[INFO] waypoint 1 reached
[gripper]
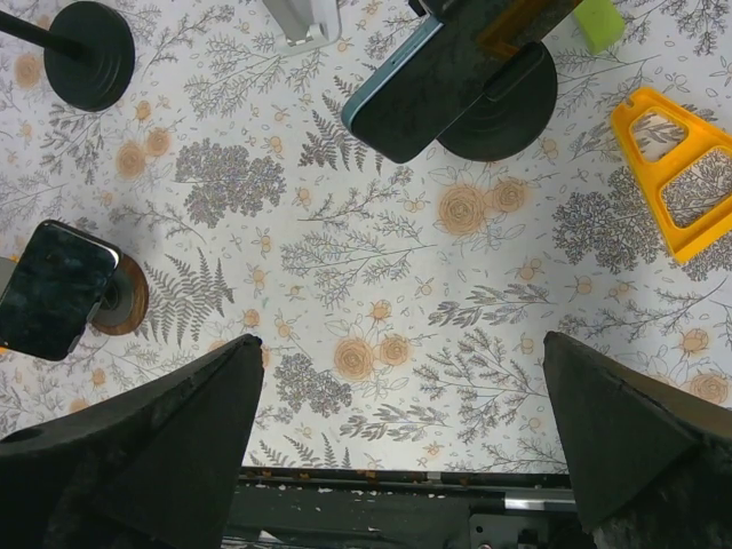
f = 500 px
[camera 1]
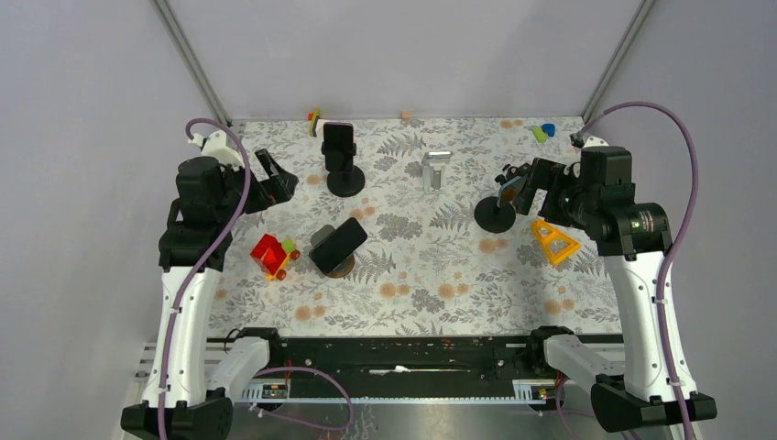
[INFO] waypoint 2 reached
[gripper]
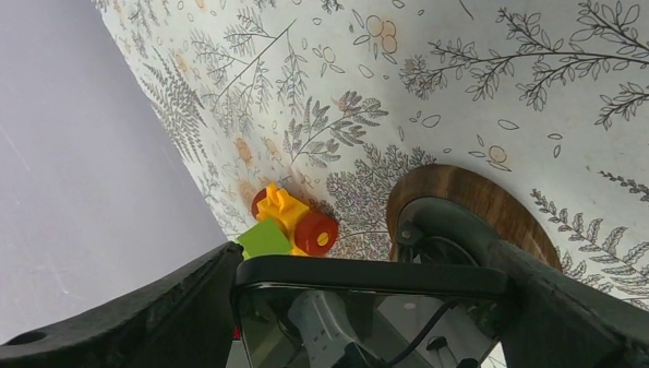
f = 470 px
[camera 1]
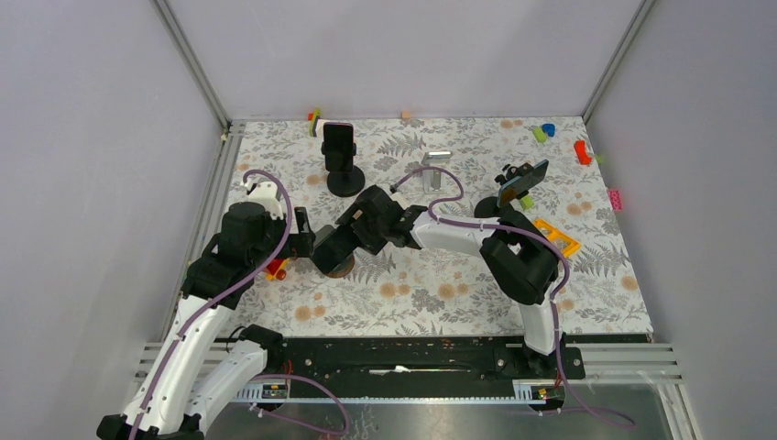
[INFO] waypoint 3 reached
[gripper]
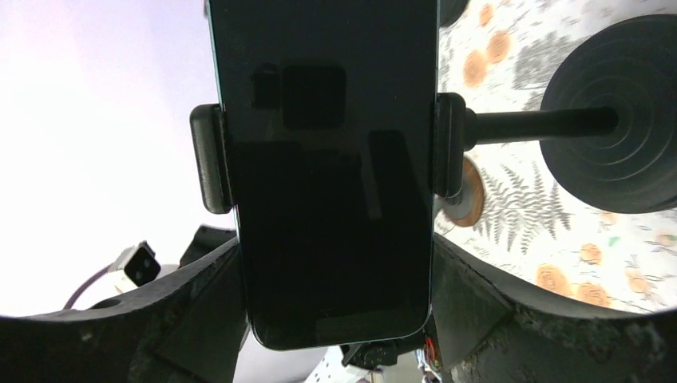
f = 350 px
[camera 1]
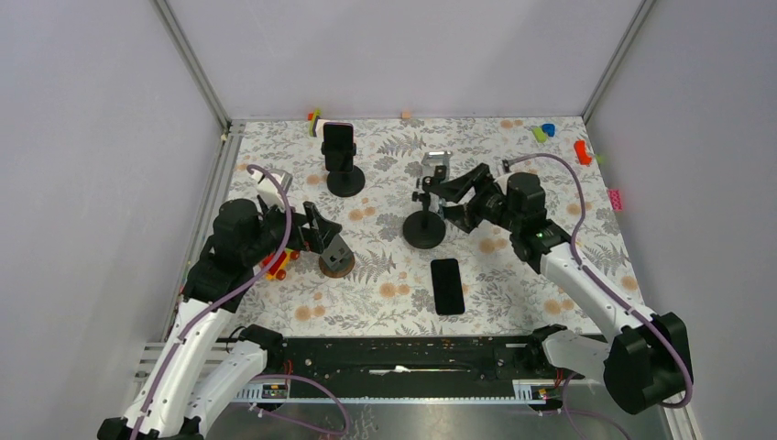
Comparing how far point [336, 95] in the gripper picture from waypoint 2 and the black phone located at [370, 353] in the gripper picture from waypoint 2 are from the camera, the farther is point [336, 95] in the gripper picture from waypoint 2.
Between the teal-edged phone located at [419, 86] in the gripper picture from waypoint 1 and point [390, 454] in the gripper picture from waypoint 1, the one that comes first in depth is the teal-edged phone located at [419, 86] in the gripper picture from waypoint 1.
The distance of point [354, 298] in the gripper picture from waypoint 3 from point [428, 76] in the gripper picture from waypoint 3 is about 78 millimetres.
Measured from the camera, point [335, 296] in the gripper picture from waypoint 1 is 476 millimetres away.
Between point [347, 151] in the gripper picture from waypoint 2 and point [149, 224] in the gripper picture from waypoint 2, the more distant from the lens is point [149, 224] in the gripper picture from waypoint 2.
